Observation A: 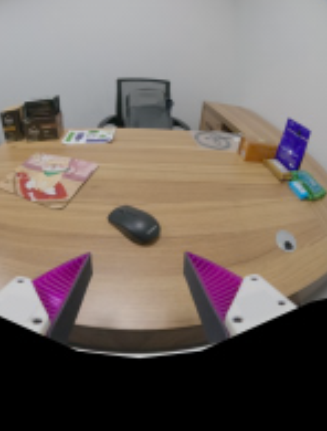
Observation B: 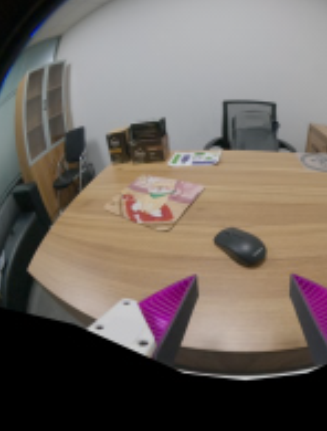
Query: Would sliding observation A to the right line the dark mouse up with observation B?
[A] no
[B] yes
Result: B
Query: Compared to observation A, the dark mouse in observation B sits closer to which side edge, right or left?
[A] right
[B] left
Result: A
